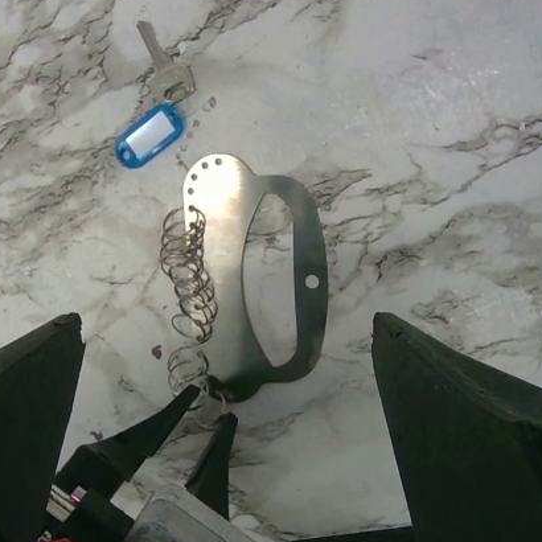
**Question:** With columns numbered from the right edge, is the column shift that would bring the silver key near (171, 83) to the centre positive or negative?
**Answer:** negative

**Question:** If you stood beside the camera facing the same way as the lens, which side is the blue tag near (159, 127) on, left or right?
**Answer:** left

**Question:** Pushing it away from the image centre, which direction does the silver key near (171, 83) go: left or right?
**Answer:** left

